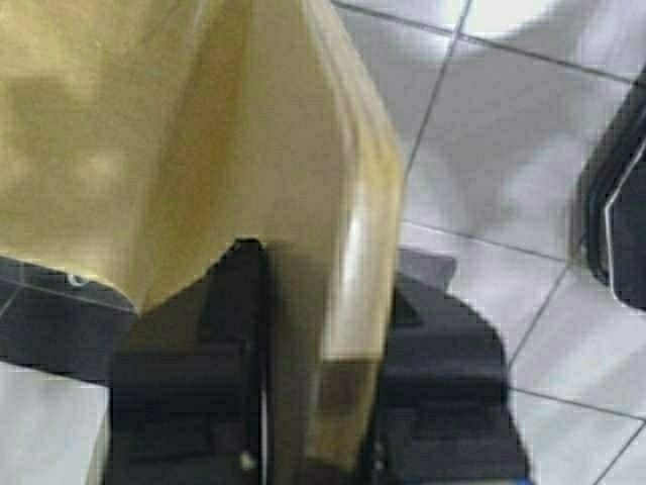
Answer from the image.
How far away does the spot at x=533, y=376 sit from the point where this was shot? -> Approximately 112.1 cm
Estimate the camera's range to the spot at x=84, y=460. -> Approximately 87.6 cm
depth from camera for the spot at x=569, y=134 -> Approximately 87.5 cm
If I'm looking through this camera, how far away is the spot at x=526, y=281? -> Approximately 100.9 cm
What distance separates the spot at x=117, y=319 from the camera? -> Approximately 104.6 cm
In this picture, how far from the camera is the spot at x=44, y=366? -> Approximately 92.6 cm
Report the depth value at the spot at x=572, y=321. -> Approximately 104.8 cm
